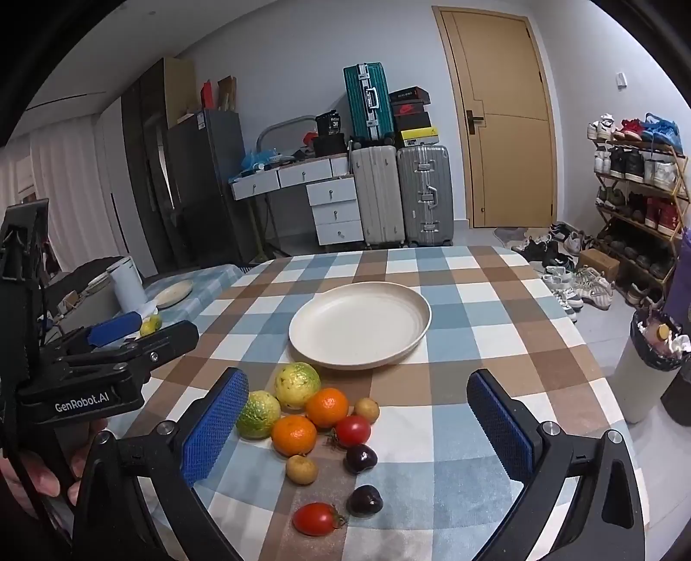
- Tell me the distance between the camera and point (483, 443). Give it in metres.
- 0.20 meters
- What's the camera's distance to point (573, 193)? Give it in metres.
- 1.65 meters
- State how much farther from the camera point (287, 233) is than point (483, 250). Give it in metres.
- 1.77 meters
- Depth reading at point (542, 144)? Give it in metres.
- 1.67 meters
- Any idea how far point (483, 250) is from point (287, 233)? Give it in metres.
- 2.11 meters
- Find which of point (343, 473) and point (213, 134) lies farther from the camera.
- point (213, 134)
- For the log: distance between point (573, 193) and point (483, 443)? Give it in metres.
- 2.56 meters
